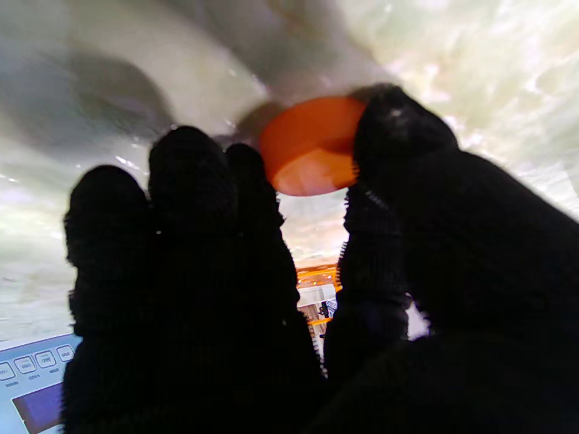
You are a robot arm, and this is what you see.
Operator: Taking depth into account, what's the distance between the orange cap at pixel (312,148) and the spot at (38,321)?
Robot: It comes to 34.3 cm.
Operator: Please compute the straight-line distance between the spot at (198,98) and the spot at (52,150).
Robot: Somewhere around 4.0 cm.
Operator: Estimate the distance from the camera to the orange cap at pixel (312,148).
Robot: Depth: 9.2 cm.
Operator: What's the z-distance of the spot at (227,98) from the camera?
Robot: It's roughly 7.6 cm from the lens.
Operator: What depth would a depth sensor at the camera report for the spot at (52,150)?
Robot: Roughly 7.9 cm.
